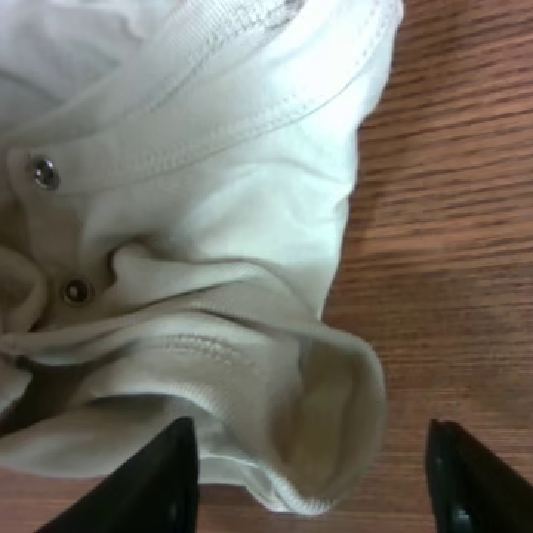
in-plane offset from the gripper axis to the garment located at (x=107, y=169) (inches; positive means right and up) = -2.2, 1.7
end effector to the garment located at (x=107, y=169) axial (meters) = 0.049
